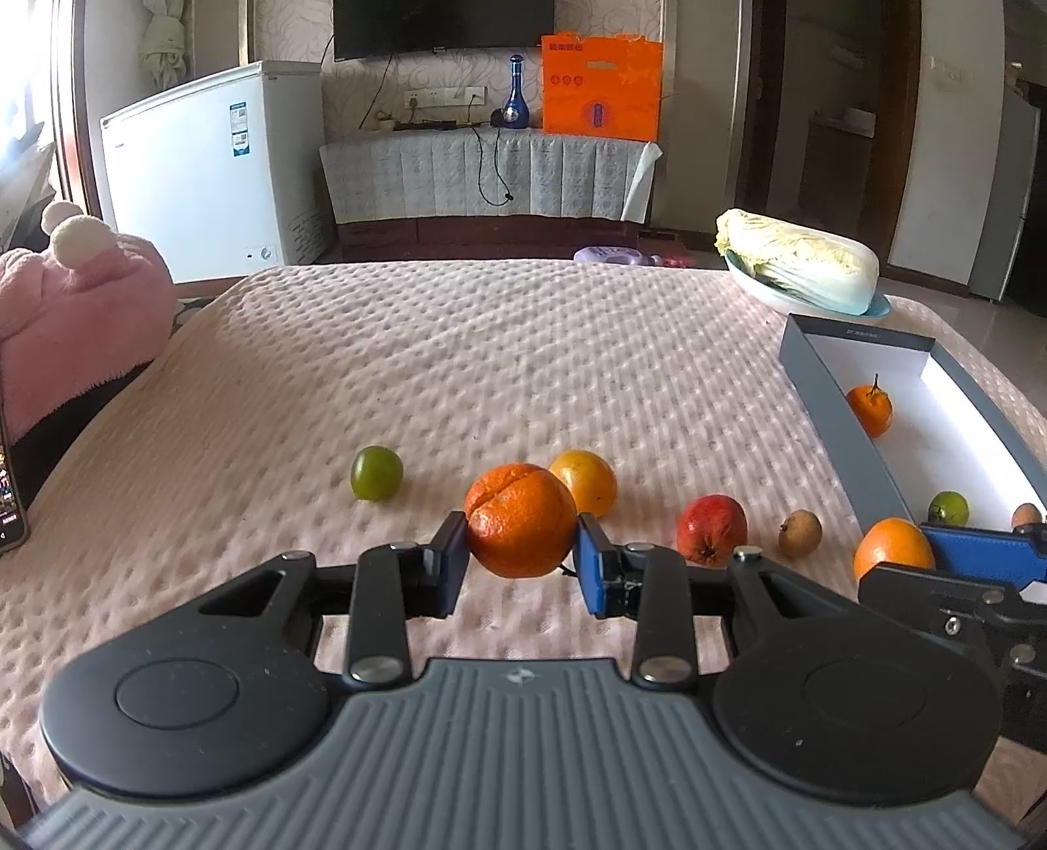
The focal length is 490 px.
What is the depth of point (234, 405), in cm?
31.1
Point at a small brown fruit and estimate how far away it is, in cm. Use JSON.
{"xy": [801, 529], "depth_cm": 21.0}
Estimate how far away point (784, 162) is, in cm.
283.0
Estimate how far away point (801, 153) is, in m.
2.77
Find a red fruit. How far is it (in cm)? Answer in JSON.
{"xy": [710, 526], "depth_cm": 20.4}
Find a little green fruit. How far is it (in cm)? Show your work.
Pixel: (376, 476)
Endpoints: (374, 501), (379, 446)
Apparent size = sqrt((379 - 374)^2 + (501 - 446)^2) = 55 px
Real size: about 2.9 cm
Depth = focal length * real size / apparent size = 490 * 2.9 / 55 = 25.8 cm
